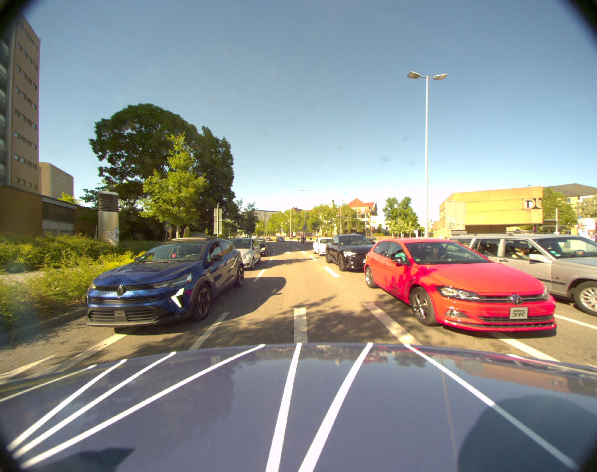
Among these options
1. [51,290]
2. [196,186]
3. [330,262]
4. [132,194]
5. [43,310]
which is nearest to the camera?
[43,310]

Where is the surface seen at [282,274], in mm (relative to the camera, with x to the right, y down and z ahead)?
(-799, 1637, 9549)

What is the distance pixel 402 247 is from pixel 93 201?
21.0 meters

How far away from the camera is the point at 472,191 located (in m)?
29.2

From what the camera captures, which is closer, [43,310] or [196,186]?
[43,310]

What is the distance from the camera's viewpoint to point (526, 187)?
88.1 ft

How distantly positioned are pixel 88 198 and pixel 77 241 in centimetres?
684

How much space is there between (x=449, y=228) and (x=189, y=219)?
44.4 feet

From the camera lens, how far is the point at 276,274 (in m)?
9.50

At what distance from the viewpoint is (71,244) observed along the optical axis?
417 inches

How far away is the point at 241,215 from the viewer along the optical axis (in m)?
21.6

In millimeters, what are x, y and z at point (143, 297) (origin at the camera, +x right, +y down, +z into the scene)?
(-2316, 879, 3110)

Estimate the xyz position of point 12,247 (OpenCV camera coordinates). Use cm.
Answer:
(-1247, 40, 910)

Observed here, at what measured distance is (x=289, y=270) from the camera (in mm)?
10502

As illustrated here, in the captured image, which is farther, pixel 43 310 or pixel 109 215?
pixel 109 215

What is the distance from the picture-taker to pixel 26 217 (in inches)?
629

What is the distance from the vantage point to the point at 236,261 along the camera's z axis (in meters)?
6.35

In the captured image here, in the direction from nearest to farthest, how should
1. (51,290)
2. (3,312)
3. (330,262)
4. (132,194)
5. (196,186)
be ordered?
1. (3,312)
2. (51,290)
3. (196,186)
4. (330,262)
5. (132,194)

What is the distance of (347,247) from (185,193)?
24.7 ft

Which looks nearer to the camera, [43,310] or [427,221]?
[43,310]

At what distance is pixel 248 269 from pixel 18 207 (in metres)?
19.2

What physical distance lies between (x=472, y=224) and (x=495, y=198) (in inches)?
164

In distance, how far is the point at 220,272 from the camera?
16.7 feet
